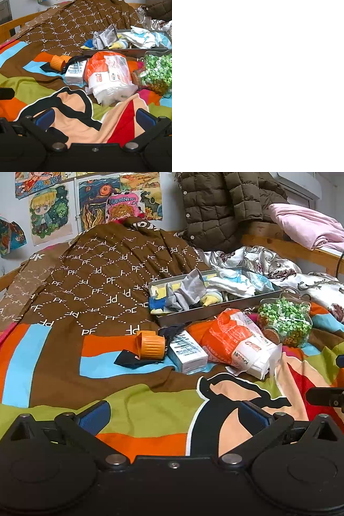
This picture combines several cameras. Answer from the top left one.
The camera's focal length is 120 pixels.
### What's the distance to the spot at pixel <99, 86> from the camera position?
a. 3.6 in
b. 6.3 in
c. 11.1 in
c. 11.1 in

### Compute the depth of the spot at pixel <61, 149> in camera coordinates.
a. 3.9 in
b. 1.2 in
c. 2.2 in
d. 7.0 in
c. 2.2 in

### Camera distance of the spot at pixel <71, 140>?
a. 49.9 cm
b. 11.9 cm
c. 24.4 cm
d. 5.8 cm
c. 24.4 cm

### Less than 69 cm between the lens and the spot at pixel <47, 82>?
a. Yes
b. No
a. Yes

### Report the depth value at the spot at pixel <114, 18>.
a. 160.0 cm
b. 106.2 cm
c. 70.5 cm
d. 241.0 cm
c. 70.5 cm

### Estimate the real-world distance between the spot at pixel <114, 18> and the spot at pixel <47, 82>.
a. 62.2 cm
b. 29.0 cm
a. 62.2 cm

